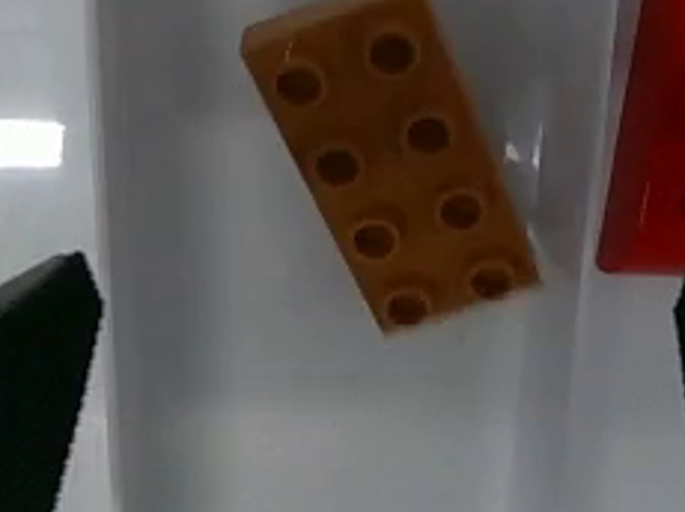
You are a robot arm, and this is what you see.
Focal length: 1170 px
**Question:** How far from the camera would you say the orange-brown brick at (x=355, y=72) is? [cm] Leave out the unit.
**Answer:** 18.6

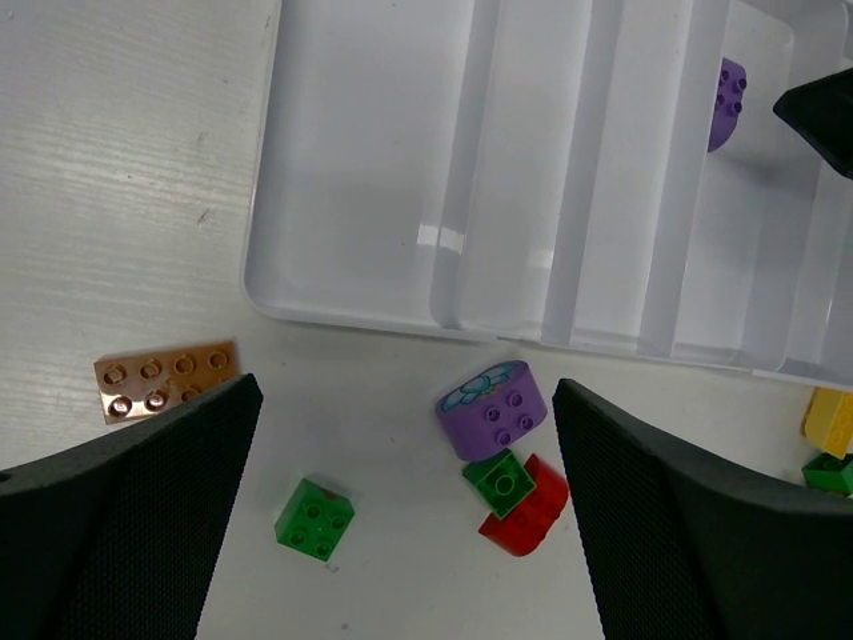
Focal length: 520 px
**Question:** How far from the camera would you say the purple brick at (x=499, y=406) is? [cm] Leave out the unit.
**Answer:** 29.2

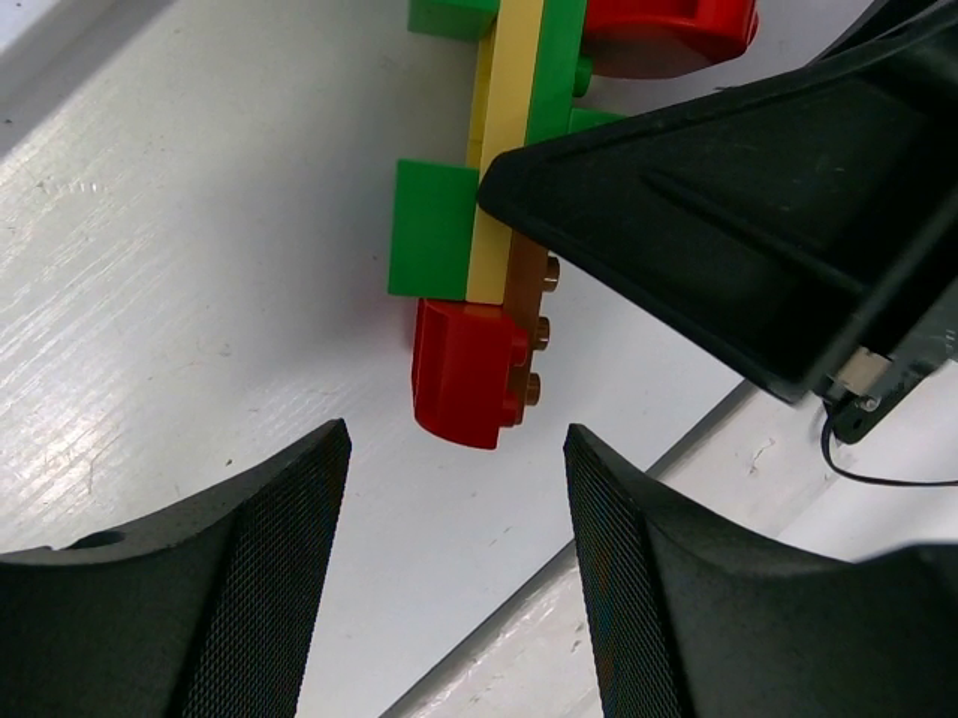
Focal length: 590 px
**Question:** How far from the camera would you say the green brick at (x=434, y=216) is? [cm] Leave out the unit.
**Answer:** 13.0

